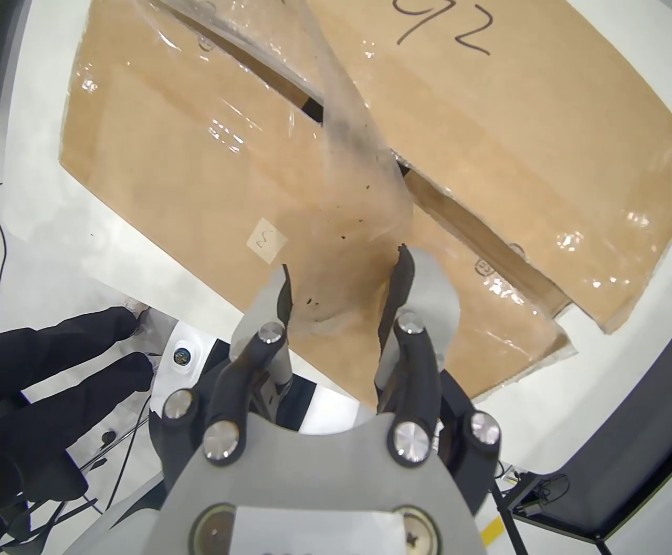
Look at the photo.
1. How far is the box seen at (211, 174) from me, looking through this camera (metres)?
0.133
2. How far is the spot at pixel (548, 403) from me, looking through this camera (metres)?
0.313
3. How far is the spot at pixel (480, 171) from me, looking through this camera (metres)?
0.108
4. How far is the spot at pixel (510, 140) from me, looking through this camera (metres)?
0.104
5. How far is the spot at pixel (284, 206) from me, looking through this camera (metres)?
0.129
